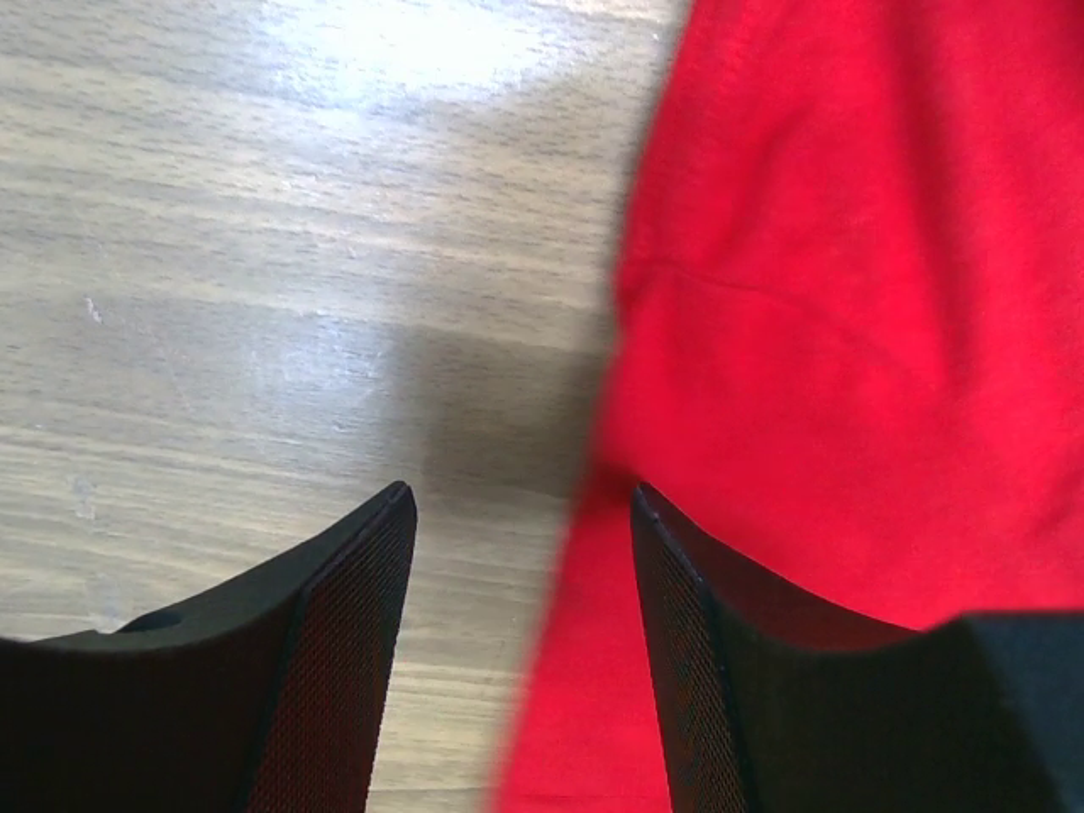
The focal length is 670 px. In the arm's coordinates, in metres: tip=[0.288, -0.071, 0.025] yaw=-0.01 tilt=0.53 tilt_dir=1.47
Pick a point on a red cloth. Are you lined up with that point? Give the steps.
Red cloth: at (844, 380)
Spot straight below the gripper: (517, 474)
Error right in the picture ≈ 0.077 m
Error up in the picture ≈ 0.023 m
Picture right, in the arm's axes = (cos(yaw), sin(yaw)) = (cos(-0.01), sin(-0.01)) = (1.000, -0.010)
Picture up, in the arm's axes = (-sin(yaw), cos(yaw)) = (0.010, 1.000)
Move = error right · picture right + error up · picture up = 0.077 · (1.000, -0.010) + 0.023 · (0.010, 1.000) = (0.077, 0.022) m
New position = tip + move = (0.288, -0.071) + (0.077, 0.022) = (0.365, -0.049) m
Distance to move = √(0.077² + 0.022²) = 0.080 m
Lined up (within 0.02 m)? 0.080 ≥ 0.02, so no
